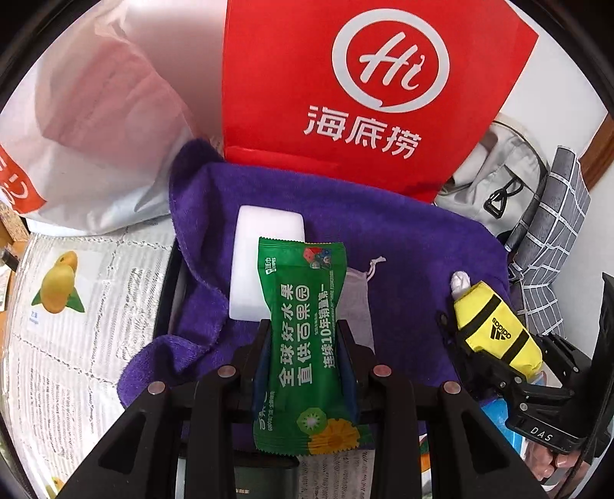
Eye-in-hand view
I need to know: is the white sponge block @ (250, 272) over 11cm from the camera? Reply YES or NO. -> YES.
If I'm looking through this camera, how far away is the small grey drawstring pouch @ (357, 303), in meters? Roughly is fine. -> 0.17m.
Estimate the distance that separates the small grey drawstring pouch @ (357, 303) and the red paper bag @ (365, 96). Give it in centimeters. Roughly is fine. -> 15cm.
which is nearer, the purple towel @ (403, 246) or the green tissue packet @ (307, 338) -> The green tissue packet.
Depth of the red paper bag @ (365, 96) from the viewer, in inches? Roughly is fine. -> 5in.
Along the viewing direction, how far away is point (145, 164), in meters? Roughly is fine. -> 0.14m.
